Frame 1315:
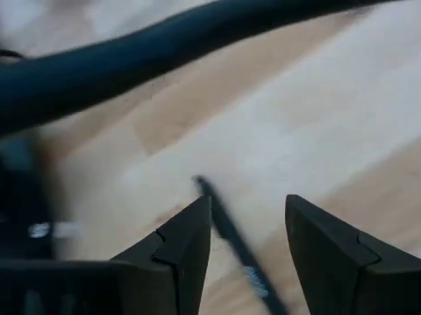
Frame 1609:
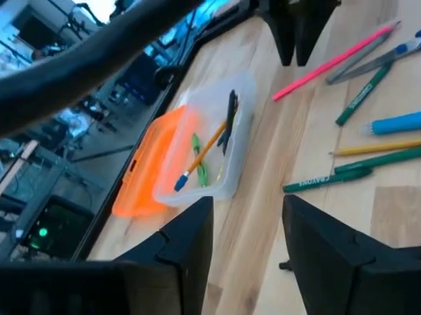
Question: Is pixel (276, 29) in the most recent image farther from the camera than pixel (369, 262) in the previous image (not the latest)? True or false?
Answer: true

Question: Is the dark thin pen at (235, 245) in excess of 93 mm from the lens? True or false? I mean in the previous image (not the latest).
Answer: true

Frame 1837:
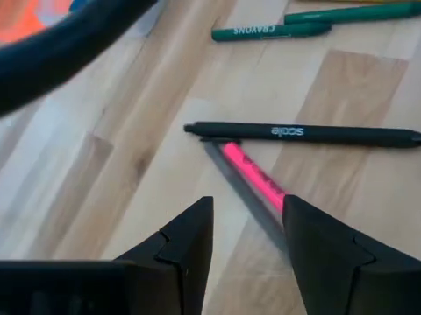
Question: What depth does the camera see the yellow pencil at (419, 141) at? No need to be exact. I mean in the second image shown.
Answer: 222 mm

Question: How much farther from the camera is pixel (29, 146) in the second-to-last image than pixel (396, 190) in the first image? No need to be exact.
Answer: 2553 mm

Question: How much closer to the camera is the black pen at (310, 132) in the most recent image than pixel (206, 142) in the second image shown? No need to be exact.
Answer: 304 mm

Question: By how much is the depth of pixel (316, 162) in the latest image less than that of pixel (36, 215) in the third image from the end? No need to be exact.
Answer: 54 mm

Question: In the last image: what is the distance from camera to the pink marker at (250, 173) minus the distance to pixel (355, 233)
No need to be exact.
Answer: 97 mm

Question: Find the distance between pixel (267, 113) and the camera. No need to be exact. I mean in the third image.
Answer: 183 mm

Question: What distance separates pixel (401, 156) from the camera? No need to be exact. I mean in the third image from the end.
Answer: 162 mm

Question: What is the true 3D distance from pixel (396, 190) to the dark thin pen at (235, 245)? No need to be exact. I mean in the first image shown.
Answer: 100 mm

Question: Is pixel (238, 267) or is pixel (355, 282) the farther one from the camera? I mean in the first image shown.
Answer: pixel (238, 267)

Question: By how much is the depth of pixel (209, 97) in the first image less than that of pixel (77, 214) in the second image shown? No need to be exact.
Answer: 2472 mm

